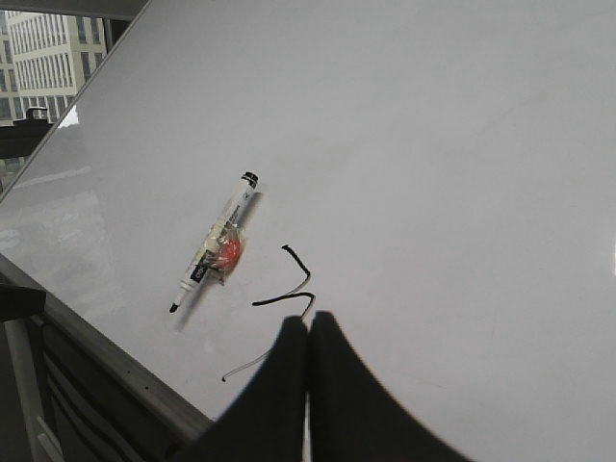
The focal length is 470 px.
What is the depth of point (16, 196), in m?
0.795
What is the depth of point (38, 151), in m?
0.845
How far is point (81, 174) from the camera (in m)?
0.694
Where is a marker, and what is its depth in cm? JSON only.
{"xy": [206, 254], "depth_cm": 40.7}
